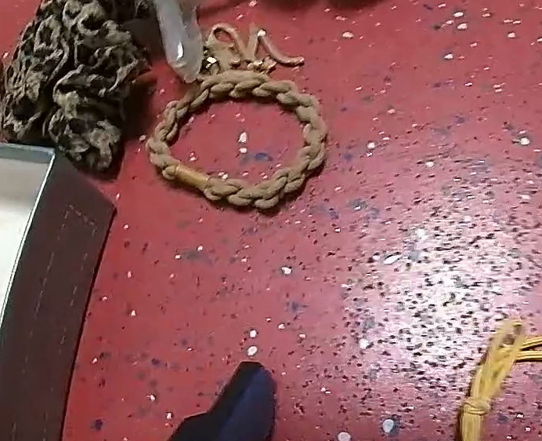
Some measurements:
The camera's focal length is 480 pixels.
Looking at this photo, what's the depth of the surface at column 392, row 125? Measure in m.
0.147
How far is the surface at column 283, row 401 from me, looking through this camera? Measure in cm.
12.3
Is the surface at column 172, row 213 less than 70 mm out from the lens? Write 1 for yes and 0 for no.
0
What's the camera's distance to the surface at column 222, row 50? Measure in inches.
7.0
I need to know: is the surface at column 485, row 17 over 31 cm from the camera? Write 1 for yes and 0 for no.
0
